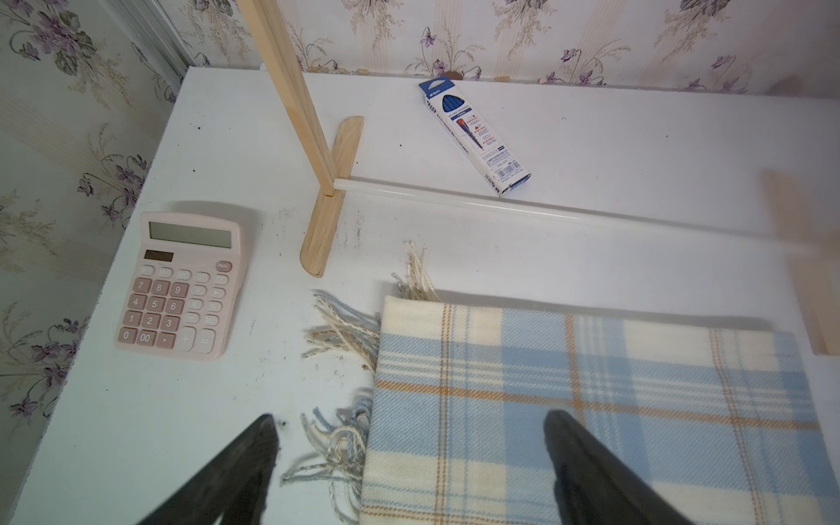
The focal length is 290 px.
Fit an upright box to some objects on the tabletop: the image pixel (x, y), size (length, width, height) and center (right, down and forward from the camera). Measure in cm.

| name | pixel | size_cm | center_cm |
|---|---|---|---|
| pink calculator | [187, 278] | [14.0, 12.1, 4.2] | [-26.3, 2.4, 32.6] |

